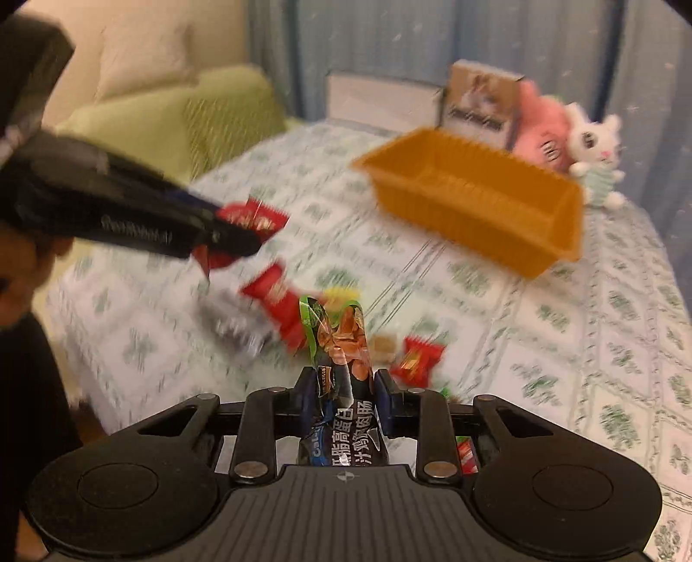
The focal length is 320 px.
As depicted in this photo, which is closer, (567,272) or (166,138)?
(567,272)

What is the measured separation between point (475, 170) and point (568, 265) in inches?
7.82

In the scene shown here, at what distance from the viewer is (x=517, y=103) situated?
1.478ft

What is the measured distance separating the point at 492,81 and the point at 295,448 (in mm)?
623

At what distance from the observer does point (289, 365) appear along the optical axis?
240 millimetres

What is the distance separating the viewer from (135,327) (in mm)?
262

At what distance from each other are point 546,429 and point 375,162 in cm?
36.7

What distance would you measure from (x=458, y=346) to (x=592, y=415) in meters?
0.137

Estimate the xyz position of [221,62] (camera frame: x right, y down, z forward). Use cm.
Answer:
(-61.6, -118.1, 120.5)

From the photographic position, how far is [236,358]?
0.243 m

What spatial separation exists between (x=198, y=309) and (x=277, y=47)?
4.806 ft

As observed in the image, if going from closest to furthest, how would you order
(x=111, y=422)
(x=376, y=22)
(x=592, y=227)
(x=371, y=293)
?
(x=111, y=422) → (x=371, y=293) → (x=592, y=227) → (x=376, y=22)

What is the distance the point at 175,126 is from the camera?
1038 mm

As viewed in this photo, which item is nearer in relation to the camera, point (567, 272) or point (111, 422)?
point (111, 422)

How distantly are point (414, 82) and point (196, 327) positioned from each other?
1.908 ft

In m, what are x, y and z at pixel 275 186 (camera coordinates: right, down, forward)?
(-0.100, -0.161, 0.438)

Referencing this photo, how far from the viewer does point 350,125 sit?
0.643 meters

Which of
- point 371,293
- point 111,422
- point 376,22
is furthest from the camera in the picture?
point 376,22

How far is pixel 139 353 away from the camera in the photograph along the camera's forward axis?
242 mm

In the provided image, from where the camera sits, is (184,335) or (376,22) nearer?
(184,335)

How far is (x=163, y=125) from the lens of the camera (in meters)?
0.993

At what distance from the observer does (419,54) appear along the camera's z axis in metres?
0.754

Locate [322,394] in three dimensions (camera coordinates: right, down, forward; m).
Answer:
(-0.009, 0.039, 0.127)
